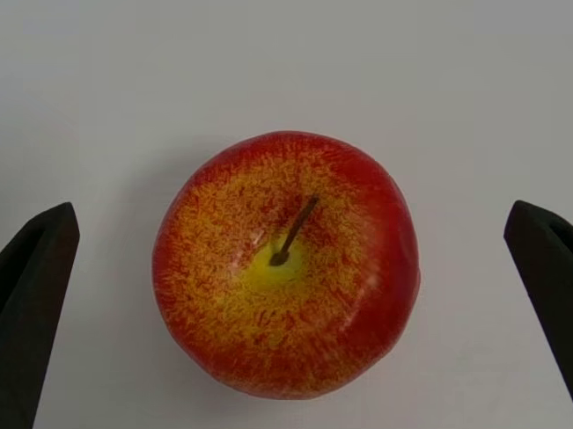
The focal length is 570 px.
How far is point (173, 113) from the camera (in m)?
0.239
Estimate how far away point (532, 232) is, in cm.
11.2
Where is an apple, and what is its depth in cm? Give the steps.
Location: (285, 267)
Opposite edges: (194, 359), (384, 169)
Span in pixels = sqrt((384 - 194)^2 + (359 - 169)^2) = 269 px
Actual span ≈ 7.5 cm
Depth = focal length * actual span / span in pixels = 570 * 7.5 / 269 = 15.9 cm
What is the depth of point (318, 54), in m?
0.244
